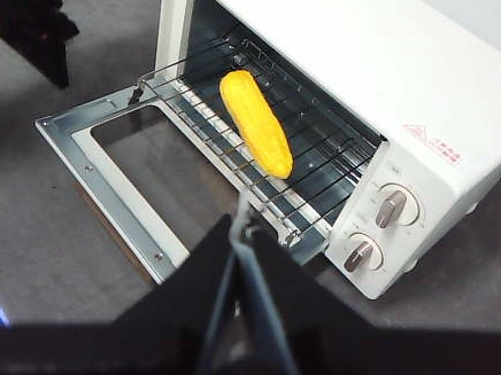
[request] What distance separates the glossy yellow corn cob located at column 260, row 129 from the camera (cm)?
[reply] 50.6 cm.
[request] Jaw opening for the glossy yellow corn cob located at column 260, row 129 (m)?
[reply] Close to 0.038 m.
